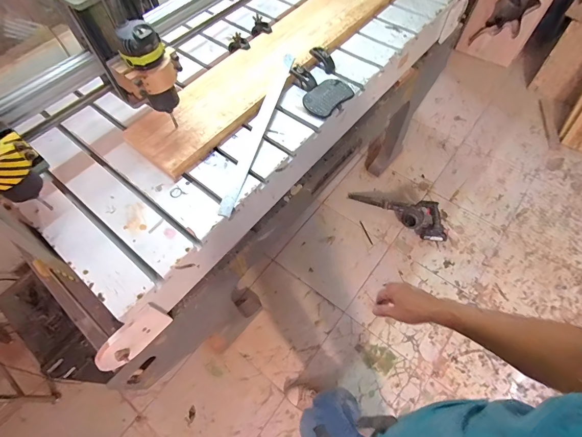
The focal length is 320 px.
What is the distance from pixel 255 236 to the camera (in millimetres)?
850

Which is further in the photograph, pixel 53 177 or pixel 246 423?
pixel 246 423

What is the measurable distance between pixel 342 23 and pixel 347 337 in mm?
1138

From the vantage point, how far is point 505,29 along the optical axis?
1863mm

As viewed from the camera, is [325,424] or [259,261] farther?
[259,261]

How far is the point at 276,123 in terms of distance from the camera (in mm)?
825

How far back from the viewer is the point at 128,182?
74.7 cm

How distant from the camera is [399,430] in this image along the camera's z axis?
41.6 centimetres

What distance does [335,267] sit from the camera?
1458 millimetres

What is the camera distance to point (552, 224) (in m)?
1.51

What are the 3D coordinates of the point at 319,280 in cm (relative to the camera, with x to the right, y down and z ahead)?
(13.0, 27.8, 142.8)

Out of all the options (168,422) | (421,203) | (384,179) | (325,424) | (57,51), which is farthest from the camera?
(384,179)

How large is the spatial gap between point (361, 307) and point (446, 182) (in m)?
0.79

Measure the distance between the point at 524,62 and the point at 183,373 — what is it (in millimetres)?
2407

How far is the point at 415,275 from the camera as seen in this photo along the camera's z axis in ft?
4.68

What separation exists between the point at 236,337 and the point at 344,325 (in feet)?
1.47

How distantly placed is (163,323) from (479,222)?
1475mm

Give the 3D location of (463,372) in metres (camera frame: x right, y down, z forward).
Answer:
(0.665, 0.594, 1.228)

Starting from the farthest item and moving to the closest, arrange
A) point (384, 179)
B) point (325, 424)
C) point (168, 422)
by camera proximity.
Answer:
point (384, 179), point (168, 422), point (325, 424)

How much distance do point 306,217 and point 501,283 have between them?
90.8 cm

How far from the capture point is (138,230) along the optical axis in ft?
2.25

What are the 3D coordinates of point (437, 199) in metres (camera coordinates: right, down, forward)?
(0.742, -0.097, 1.613)

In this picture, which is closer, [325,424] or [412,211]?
[325,424]
